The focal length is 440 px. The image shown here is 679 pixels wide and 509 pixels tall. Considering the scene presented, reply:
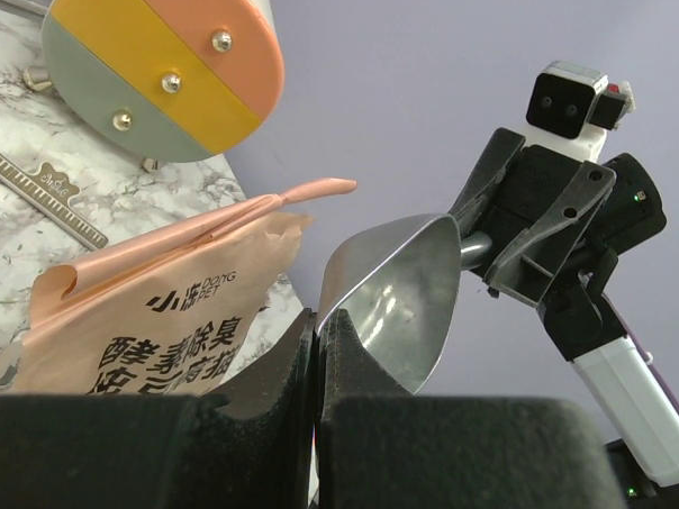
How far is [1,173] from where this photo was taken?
0.404m

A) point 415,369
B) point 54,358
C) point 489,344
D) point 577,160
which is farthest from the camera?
point 489,344

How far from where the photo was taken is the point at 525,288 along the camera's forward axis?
28.8 centimetres

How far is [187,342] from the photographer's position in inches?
9.10

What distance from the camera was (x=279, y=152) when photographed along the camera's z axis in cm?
81.8

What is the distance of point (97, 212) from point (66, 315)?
39.0 cm

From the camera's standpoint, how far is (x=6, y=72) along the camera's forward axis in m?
0.469

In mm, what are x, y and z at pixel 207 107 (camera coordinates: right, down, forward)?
(-155, -172, 519)

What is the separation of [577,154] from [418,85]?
1.551 feet

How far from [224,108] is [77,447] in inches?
21.33

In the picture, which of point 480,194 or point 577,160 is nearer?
point 480,194

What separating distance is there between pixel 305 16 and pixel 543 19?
38.5cm

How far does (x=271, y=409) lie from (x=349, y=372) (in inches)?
1.01

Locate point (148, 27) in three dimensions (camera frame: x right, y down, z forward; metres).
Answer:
(-0.190, -0.227, 0.442)

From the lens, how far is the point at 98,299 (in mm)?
156

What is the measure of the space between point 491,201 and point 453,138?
1.520ft

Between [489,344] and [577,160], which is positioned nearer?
[577,160]

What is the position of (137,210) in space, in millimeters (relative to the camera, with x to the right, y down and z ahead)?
(-251, -54, 550)

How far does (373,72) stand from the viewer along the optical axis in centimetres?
74.8

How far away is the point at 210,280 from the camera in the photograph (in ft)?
0.721

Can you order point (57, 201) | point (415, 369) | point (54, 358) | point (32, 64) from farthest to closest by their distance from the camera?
point (32, 64), point (57, 201), point (415, 369), point (54, 358)

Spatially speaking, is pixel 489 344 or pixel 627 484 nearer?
pixel 627 484

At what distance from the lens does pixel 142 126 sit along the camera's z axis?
525mm
